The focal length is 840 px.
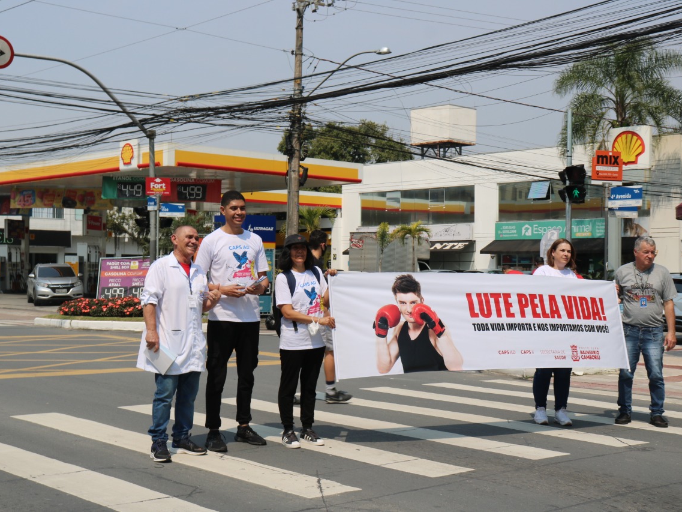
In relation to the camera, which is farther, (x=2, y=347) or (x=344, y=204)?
(x=344, y=204)

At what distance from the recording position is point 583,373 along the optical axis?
13883mm

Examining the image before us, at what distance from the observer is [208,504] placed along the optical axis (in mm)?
5524

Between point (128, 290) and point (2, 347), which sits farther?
point (128, 290)

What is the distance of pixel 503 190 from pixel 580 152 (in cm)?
498

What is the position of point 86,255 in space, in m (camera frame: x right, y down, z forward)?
(-11.97, -0.03, 39.92)

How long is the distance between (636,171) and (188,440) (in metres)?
35.1

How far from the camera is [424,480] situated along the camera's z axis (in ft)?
20.5

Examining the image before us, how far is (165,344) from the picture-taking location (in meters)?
6.64

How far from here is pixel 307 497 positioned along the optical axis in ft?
18.8

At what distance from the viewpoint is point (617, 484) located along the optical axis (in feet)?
20.3

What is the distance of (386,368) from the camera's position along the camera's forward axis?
25.5 ft

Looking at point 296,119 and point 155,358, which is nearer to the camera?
point 155,358

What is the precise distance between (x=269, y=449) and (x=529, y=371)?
7477 millimetres

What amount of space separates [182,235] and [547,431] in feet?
13.4

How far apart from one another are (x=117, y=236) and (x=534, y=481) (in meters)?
60.2

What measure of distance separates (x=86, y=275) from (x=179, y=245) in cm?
3453

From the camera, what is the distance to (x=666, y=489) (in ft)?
19.9

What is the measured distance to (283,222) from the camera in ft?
109

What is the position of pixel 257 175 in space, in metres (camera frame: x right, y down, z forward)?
(-3.12, -3.01, 31.70)

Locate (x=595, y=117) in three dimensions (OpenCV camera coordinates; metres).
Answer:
(11.08, -6.04, 36.66)

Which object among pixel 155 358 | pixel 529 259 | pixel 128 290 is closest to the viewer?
pixel 155 358

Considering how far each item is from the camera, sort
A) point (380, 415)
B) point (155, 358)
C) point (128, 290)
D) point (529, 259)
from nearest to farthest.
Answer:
point (155, 358) → point (380, 415) → point (128, 290) → point (529, 259)
